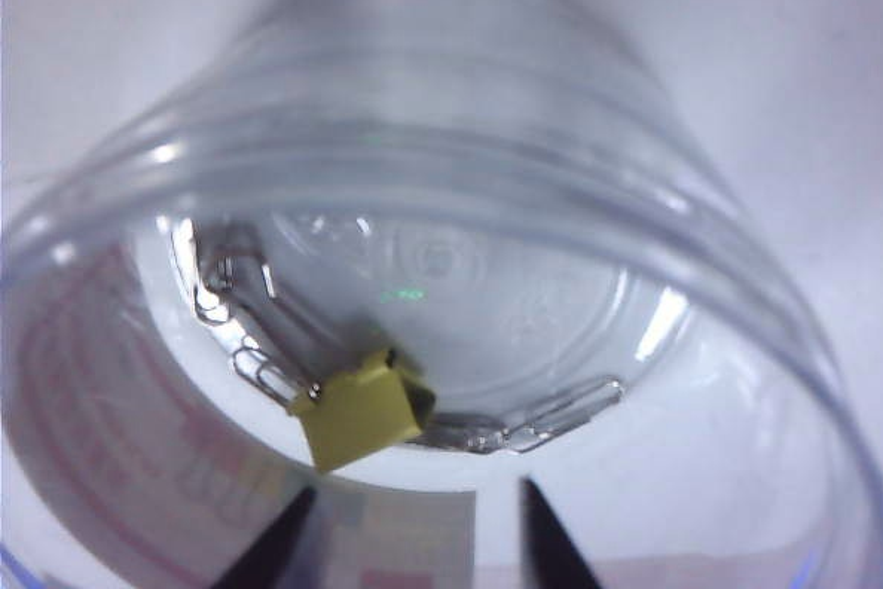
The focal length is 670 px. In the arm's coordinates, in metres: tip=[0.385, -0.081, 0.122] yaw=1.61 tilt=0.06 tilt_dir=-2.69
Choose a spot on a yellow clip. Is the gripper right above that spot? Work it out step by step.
Yellow clip: pixel (375, 406)
Spot straight below the gripper: (449, 330)
Offset right in the picture ≈ -0.015 m
Offset up in the picture ≈ -0.013 m
Picture right, in the arm's axes = (cos(yaw), sin(yaw)) = (cos(1.61), sin(1.61)) = (-0.039, 0.999)
Picture up, in the arm's axes = (-sin(yaw), cos(yaw)) = (-0.999, -0.039)
Move = offset right * picture right + offset up * picture up = -0.015 * (-0.039, 0.999) + (-0.013) * (-0.999, -0.039) = (0.014, -0.014) m
Target = tip + move = (0.385, -0.081) + (0.014, -0.014) = (0.399, -0.095) m
Length of the move = sqrt(0.014^2 + (-0.014)^2) = 0.01980 m
Lined up (within 0.02 m)? 0.01980 < 0.02, so yes
